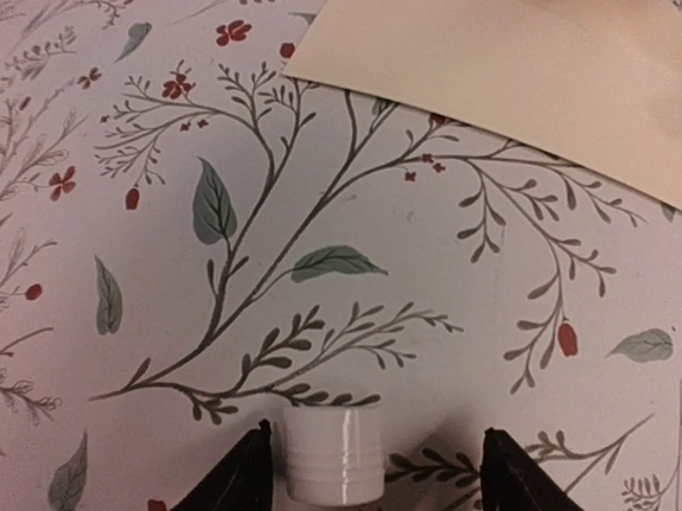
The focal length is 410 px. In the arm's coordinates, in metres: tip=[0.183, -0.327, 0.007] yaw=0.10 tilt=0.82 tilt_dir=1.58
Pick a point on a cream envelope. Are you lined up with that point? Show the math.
Cream envelope: at (575, 62)
Going straight down, the gripper lands at: (377, 450)
Error right in the picture ≈ 0.095 m
Error up in the picture ≈ 0.151 m
Picture right, in the arm's axes = (cos(yaw), sin(yaw)) = (cos(0.10), sin(0.10)) = (0.995, 0.100)
Picture up, in the arm's axes = (-sin(yaw), cos(yaw)) = (-0.100, 0.995)
Move = error right × picture right + error up × picture up = 0.095 × (0.995, 0.100) + 0.151 × (-0.100, 0.995) = (0.079, 0.160) m
Target = tip + move = (0.183, -0.327) + (0.079, 0.160) = (0.262, -0.167) m
Length of the move = √(0.079² + 0.160²) = 0.178 m
Lined up (within 0.02 m)? 0.178 ≥ 0.02, so no
